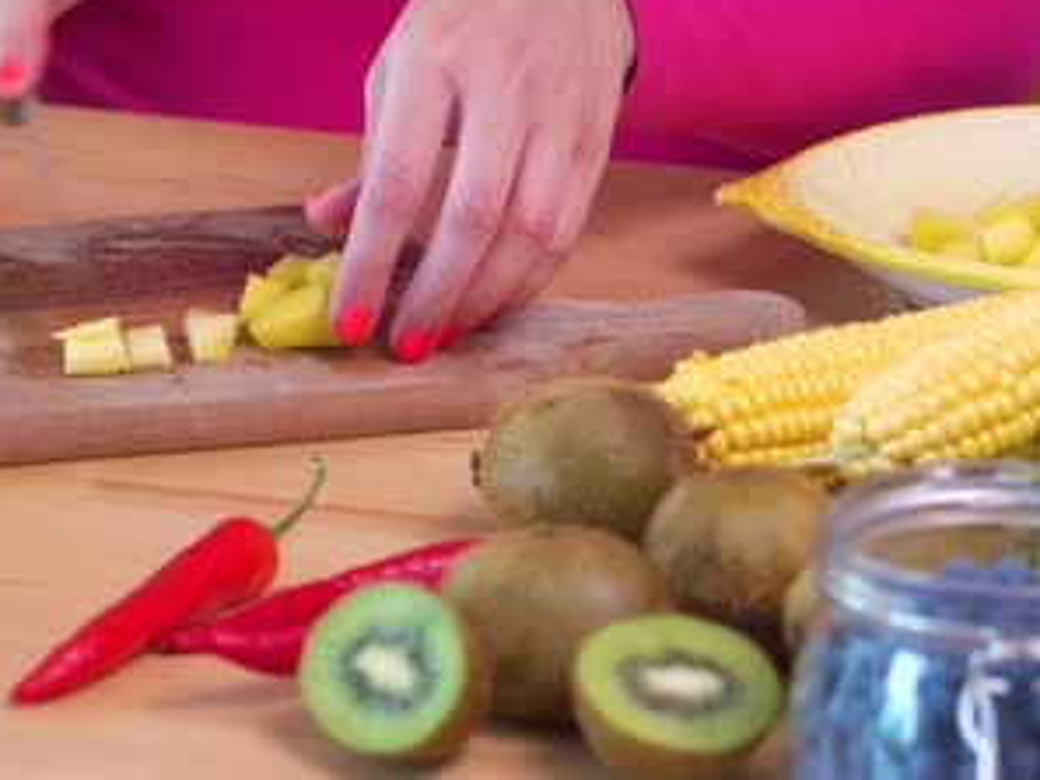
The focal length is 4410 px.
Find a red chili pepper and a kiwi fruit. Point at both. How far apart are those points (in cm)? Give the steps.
Red chili pepper: at (169, 599), depth ~ 124.1 cm
Kiwi fruit: at (544, 606), depth ~ 117.5 cm
Gap across the image ~ 9.8 cm
Depth gap = 124.1 - 117.5 = 6.6 cm
Total distance = sqrt(gap across the image**2 + depth gap**2) = sqrt(9.8**2 + 6.6**2) = 11.8 cm
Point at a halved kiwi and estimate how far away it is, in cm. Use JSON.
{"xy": [393, 673], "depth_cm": 116.7}
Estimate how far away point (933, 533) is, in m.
1.08
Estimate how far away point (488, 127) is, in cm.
149.4
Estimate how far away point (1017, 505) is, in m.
1.08
